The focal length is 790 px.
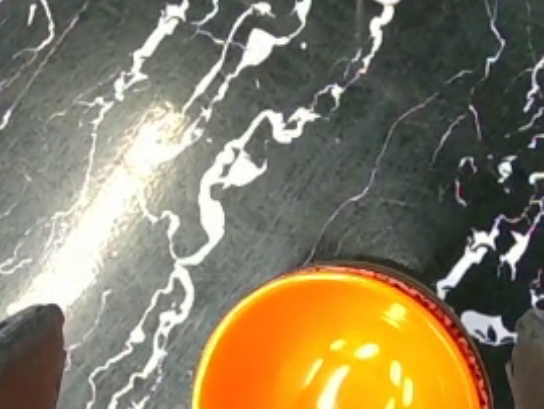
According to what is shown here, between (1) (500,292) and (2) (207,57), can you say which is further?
(2) (207,57)

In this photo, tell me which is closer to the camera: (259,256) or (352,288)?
(352,288)

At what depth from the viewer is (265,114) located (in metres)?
0.394

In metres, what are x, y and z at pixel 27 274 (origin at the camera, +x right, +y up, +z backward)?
(-0.127, -0.036, -0.413)

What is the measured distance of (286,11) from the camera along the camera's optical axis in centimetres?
39.6

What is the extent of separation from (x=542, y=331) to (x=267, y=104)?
0.278 m

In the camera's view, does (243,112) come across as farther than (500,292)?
Yes

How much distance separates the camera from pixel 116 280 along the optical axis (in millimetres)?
404

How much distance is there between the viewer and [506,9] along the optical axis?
375 millimetres

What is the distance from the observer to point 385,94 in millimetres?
384

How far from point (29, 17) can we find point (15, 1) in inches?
0.49

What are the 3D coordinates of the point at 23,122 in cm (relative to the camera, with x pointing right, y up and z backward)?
(-13.0, 4.3, -41.9)

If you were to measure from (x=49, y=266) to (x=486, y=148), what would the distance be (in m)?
0.227

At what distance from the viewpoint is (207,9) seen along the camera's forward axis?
40.3 centimetres

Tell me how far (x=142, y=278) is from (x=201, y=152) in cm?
7.0

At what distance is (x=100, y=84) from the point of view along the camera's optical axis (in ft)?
1.352

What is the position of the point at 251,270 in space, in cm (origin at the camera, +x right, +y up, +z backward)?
(-1.0, -3.2, -39.1)

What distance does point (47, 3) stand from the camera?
0.421m

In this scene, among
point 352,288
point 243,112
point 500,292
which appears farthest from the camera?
point 243,112

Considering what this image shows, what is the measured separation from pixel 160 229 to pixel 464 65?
16.9 centimetres

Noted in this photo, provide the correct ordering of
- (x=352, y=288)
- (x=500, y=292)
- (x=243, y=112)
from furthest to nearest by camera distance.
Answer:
(x=243, y=112), (x=500, y=292), (x=352, y=288)

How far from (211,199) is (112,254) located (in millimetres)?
59

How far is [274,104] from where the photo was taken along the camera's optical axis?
0.394 meters
